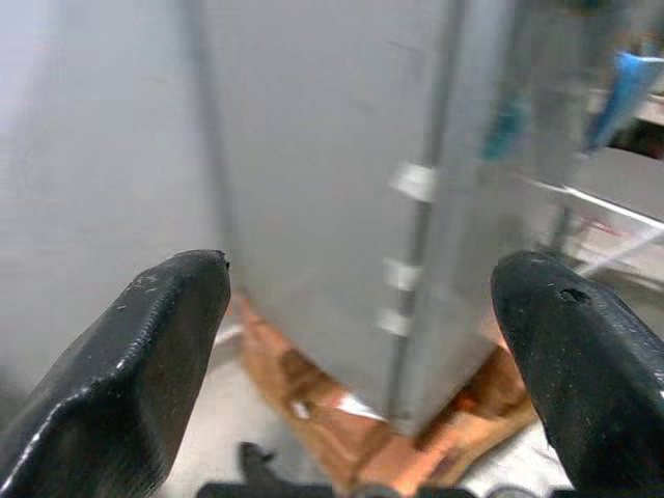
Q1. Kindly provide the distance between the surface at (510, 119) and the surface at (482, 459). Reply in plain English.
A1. Somewhere around 0.742 m.

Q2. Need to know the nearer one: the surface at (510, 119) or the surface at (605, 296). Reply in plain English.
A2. Closer: the surface at (605, 296)

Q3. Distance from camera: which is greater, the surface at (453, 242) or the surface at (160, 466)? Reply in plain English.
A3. Looks like the surface at (453, 242).

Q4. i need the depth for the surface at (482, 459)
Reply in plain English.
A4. About 0.862 m from the camera.

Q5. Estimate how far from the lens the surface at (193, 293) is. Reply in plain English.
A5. 0.078 m from the camera.

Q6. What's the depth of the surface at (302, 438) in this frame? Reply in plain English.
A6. Around 0.847 m.

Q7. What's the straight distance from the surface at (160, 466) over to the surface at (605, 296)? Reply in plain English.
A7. The distance is about 0.083 m.

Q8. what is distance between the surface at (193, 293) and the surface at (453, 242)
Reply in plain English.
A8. Close to 0.380 m.

